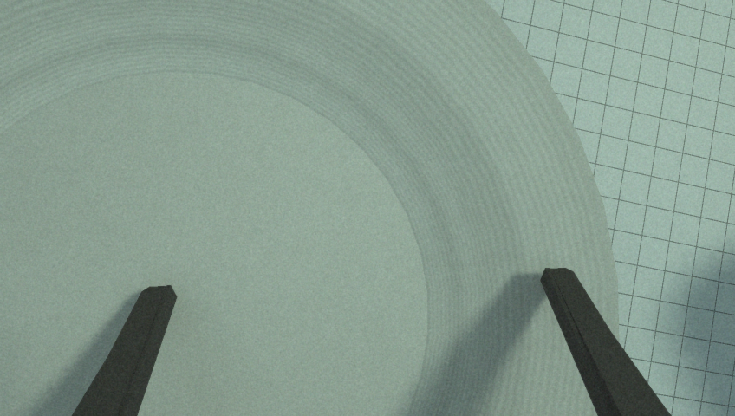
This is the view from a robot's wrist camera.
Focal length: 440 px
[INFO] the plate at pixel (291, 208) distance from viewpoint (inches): 4.5
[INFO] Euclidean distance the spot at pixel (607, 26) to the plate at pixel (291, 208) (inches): 4.2
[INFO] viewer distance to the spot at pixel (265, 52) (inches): 4.4
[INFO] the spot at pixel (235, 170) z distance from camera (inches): 4.4
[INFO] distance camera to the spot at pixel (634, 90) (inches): 5.1
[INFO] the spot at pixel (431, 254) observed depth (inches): 4.6
